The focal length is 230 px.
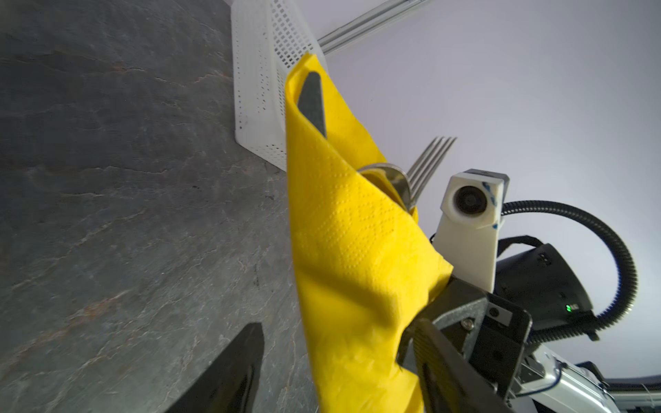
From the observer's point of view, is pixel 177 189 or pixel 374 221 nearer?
pixel 374 221

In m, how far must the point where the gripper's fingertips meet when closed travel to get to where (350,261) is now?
0.034

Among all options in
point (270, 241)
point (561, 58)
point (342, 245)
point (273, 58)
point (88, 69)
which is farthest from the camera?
point (561, 58)

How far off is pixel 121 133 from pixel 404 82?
62.8 cm

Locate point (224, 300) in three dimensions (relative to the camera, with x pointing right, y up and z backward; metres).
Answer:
(-0.133, -0.111, -0.280)

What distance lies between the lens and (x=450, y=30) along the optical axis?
592 millimetres

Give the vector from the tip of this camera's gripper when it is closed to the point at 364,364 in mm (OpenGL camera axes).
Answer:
(14, -15, -7)

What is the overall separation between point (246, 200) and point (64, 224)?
20.0cm

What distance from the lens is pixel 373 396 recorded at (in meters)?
0.110

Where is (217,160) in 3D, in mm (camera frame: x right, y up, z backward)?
(-162, 55, -322)

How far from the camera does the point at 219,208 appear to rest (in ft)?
1.005

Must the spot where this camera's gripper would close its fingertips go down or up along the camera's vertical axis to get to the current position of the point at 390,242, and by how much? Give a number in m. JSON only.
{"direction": "up", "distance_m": 0.037}

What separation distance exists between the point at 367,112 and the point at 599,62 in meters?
0.524

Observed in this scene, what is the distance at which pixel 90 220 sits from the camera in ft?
0.602

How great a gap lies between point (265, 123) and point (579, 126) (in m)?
0.709

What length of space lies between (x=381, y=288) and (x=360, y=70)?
70.0 centimetres

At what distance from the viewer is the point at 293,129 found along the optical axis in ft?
0.235

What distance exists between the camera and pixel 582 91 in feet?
1.743

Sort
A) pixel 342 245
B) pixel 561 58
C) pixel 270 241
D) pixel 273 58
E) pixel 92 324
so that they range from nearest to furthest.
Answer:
pixel 342 245 → pixel 92 324 → pixel 273 58 → pixel 270 241 → pixel 561 58

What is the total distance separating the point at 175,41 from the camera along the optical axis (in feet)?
0.989

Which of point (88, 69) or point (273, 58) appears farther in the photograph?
point (273, 58)

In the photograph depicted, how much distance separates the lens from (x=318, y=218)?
76mm

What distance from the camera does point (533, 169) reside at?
0.579m

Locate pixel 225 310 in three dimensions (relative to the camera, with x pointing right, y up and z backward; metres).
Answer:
(-0.131, -0.121, -0.278)

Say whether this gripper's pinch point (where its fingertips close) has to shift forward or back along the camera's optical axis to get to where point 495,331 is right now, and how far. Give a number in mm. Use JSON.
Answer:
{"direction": "forward", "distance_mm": 61}

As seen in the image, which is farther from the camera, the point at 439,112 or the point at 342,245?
the point at 439,112

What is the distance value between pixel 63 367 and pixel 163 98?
0.244m
